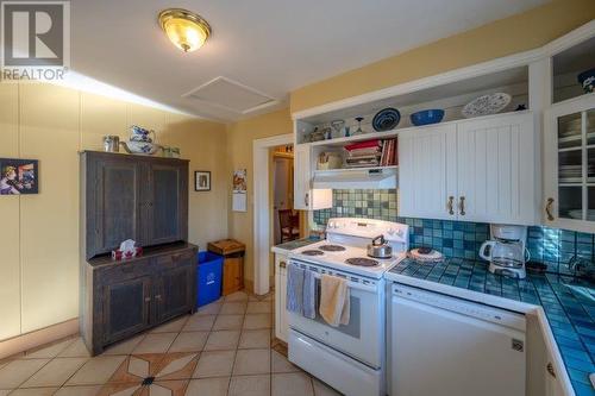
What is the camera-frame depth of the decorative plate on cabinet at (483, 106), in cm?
167.7
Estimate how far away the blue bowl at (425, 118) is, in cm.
184.8
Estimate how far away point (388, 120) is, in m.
2.14
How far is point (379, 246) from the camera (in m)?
1.96
